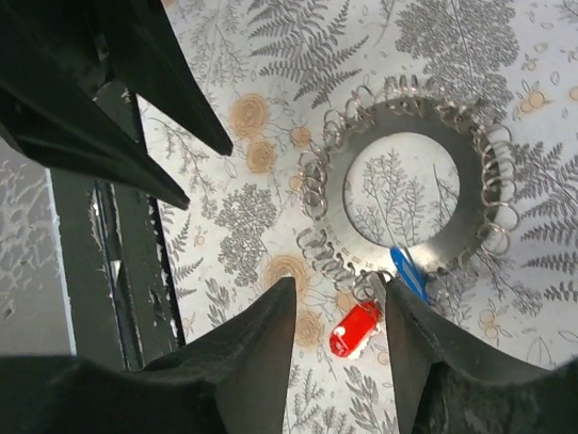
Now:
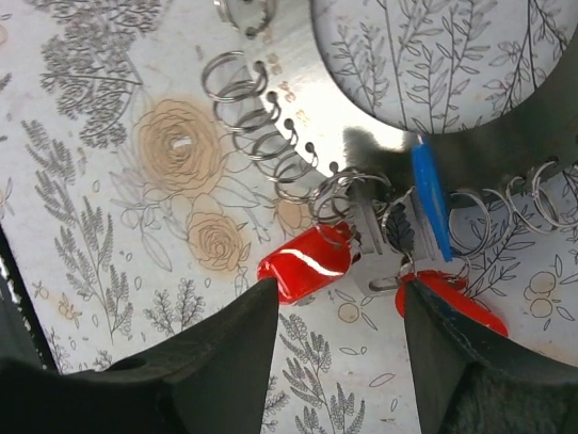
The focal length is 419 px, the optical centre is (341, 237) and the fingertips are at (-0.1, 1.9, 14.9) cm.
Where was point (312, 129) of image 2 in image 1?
[350, 256]
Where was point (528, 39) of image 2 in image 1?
[442, 199]
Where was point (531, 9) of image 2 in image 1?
[439, 187]
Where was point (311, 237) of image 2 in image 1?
[355, 310]
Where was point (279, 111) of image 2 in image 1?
[333, 250]
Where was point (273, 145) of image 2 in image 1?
[332, 265]
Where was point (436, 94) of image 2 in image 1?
[406, 229]
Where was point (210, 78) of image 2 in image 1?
[300, 240]
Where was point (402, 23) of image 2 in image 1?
[385, 202]
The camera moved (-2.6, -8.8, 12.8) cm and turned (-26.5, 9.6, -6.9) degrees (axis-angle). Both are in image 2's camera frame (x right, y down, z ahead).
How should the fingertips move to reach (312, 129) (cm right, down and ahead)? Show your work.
Same point in image 1: (350, 256)
Lens distortion: small
Corrected for the turn = (350, 256) rotated by (26.5, -9.6, 6.9) degrees = (286, 47)
Disparity in y = 47 - 129 = -82 px
Pixels from centre = 47 - 237 = -190 px
Depth = (focal length * move down - pixels from centre * move ahead) / disparity = (419 * (-8.8) - (-190) * 12.8) / (-82) = (-3687.2 - (-2432)) / (-82) = -1255.2 / (-82) = 15.3 cm
Right of the camera = (x - centre x) * depth / focal length = (312 - 341) * 15.3 / 419 = -1.1 cm
Down from the camera = (y - centre y) * depth / focal length = (129 - 237) * 15.3 / 419 = -3.9 cm
Offset = (right, down, depth) - fingertips = (-1.1, -3.9, 15.3) - (-0.1, 1.9, 14.9) = (-1.0, -5.8, 0.4) cm
Between the fingers? no
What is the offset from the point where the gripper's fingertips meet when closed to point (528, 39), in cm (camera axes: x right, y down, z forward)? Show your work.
Same point in image 1: (442, 199)
Lens distortion: small
Corrected for the turn = (442, 199) rotated by (26.5, -9.6, 6.9) degrees = (396, -6)
Disparity in x = 396 - 528 = -132 px
Pixels from centre = 396 - 341 = 55 px
Depth = (focal length * move right - pixels from centre * move ahead) / disparity = (419 * (-2.6) - 55 * 12.8) / (-132) = (-1089.4 - 704) / (-132) = -1793.4 / (-132) = 13.6 cm
Right of the camera = (x - centre x) * depth / focal length = (528 - 341) * 13.6 / 419 = 6.1 cm
Down from the camera = (y - centre y) * depth / focal length = (39 - 237) * 13.6 / 419 = -6.4 cm
Offset = (right, down, depth) - fingertips = (6.1, -6.4, 13.6) - (-0.1, 1.9, 14.9) = (6.2, -8.3, -1.3) cm
Between the fingers? no
